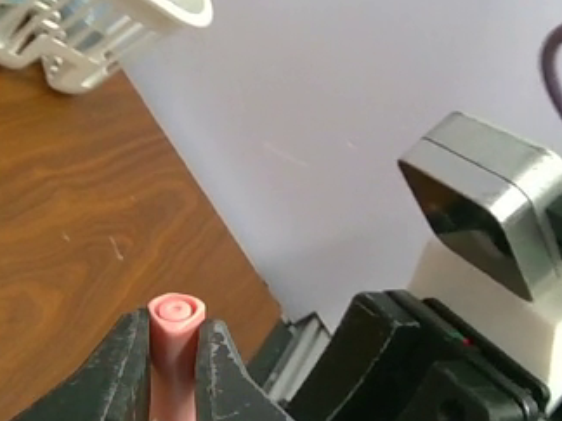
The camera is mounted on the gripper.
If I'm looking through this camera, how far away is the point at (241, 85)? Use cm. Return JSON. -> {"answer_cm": 84.6}
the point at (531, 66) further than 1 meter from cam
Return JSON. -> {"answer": false}
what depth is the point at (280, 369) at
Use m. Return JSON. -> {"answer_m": 0.757}
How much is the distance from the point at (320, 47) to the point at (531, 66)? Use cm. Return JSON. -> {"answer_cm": 23.1}
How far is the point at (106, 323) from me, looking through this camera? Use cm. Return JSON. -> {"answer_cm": 55.2}
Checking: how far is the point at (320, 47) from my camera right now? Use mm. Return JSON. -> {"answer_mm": 808}
